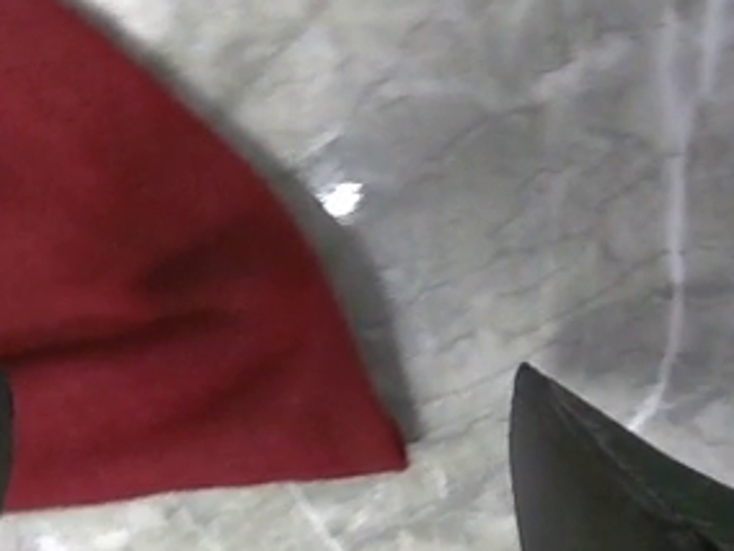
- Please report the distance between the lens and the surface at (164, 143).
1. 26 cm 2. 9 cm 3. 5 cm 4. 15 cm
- 4
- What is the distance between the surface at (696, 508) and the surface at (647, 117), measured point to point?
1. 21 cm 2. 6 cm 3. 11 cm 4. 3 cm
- 2
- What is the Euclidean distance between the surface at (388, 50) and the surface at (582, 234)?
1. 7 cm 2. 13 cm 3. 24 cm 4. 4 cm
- 4
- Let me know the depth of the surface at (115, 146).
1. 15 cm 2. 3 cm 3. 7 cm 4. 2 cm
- 1
